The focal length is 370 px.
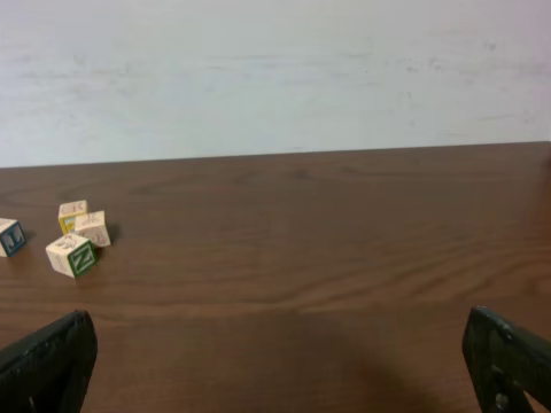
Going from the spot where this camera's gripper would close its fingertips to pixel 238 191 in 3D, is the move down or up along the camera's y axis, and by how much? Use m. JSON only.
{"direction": "up", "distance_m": 0.056}

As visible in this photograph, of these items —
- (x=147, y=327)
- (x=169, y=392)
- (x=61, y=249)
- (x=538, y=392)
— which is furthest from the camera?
(x=61, y=249)

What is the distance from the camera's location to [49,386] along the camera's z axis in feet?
0.268

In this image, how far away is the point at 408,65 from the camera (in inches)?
21.76

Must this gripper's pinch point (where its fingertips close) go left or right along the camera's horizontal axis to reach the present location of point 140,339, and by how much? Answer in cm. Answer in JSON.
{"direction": "left", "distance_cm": 10.8}

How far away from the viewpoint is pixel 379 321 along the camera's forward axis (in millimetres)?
316

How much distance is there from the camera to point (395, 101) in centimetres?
58.0

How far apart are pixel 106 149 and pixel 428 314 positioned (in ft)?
1.683

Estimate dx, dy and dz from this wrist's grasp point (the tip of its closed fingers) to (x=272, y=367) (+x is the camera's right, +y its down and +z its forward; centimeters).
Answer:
(-0.1, 8.6, 18.3)

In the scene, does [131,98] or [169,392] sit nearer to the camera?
[169,392]

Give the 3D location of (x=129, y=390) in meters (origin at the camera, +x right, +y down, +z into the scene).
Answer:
(-0.104, 0.131, 0.262)

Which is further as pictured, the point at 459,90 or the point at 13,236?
the point at 459,90

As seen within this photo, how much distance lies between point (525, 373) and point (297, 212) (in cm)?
39.3

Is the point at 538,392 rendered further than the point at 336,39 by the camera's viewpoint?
No

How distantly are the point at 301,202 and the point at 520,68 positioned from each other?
409 mm

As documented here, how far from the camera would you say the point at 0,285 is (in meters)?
0.355

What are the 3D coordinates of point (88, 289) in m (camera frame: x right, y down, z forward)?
(-0.177, 0.079, 0.350)

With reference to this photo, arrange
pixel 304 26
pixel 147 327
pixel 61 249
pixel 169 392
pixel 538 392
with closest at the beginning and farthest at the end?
pixel 538 392 < pixel 169 392 < pixel 147 327 < pixel 61 249 < pixel 304 26

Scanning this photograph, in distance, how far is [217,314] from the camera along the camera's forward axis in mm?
323

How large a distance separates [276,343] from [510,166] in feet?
1.590

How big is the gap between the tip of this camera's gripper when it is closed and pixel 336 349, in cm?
21.8

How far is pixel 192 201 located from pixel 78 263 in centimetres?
16.4

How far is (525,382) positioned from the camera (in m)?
0.073

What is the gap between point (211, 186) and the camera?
0.523 meters

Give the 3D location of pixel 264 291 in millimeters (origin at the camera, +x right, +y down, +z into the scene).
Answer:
(-10, 79, 346)

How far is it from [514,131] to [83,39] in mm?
684

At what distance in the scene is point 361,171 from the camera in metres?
0.563
